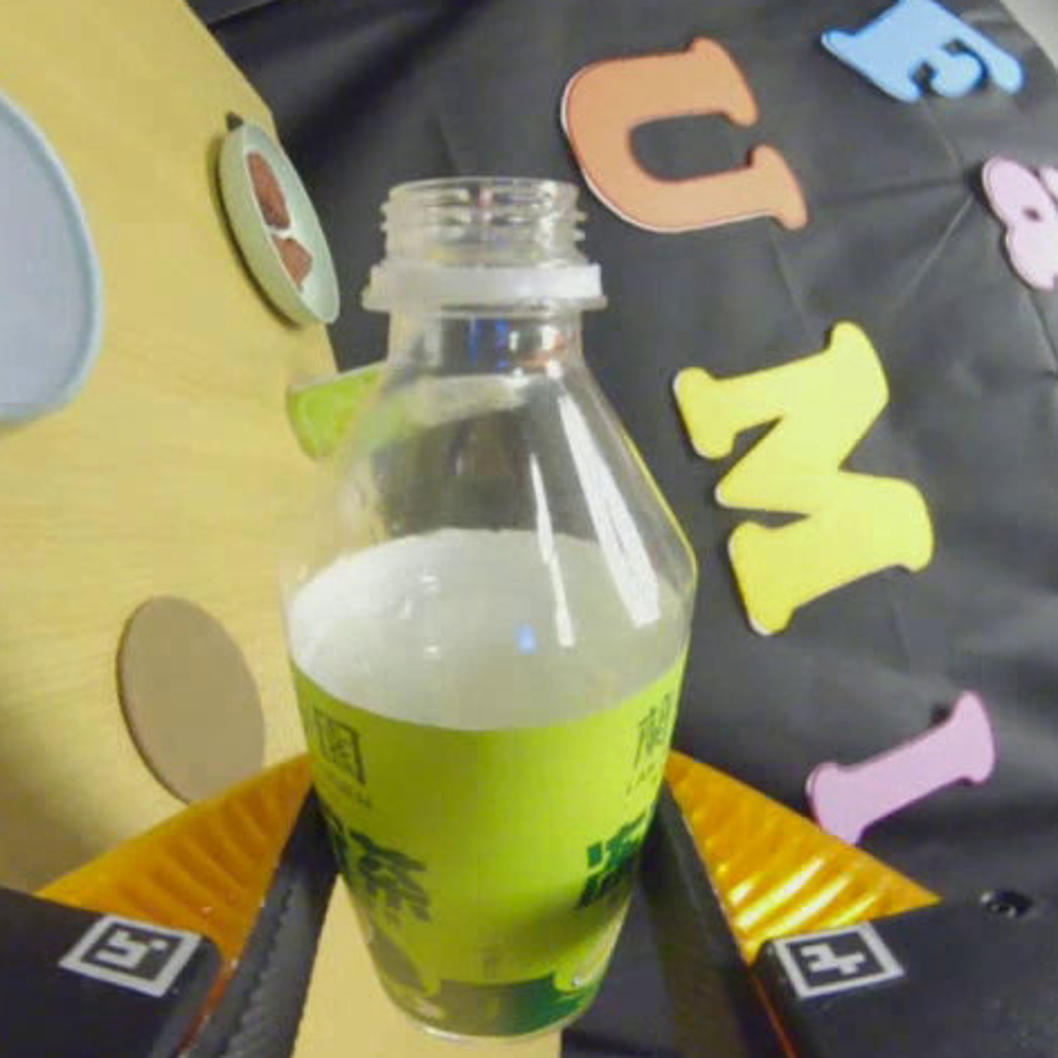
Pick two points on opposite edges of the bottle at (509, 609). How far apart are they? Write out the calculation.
Actual size ≈ 5.6 cm
Edge pixels: (285, 571), (686, 640)
Apparent size = √((686 - 285)² + (640 - 571)²) = 407 px
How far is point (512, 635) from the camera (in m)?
0.086
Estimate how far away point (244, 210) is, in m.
0.497
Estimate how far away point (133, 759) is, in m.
0.218
